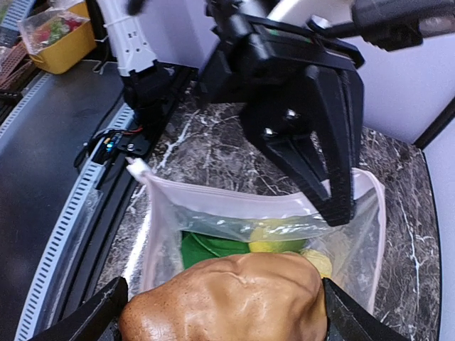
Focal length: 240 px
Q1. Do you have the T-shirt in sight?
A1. No.

Q2. Where is the brown potato at pixel (227, 298) left-right relative to the gripper fingers, and how far in cm? Use a full sentence.
A2. Compared with the fingertips, the brown potato at pixel (227, 298) sits off to the side by 0.2 cm to the right.

